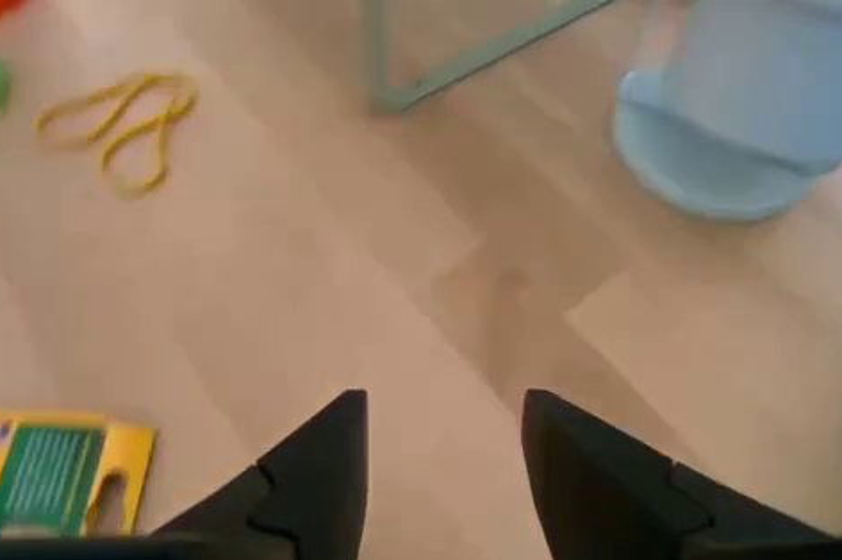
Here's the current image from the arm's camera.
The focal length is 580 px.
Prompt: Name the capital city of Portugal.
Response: Lisbon

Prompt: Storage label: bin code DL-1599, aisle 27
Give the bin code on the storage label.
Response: DL-1599

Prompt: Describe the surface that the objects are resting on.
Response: The objects are on a light brown, wood-look surface.

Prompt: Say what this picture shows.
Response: A dark two-fingered gripper is over a wood-look surface with a looped yellow cord, a yellow and green item, a pale green frame and a light blue object around it.

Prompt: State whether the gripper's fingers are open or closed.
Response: The gripper's fingers are open, with a gap between them.

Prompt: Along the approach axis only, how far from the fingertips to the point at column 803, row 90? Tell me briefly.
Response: About 132 mm along the axis.

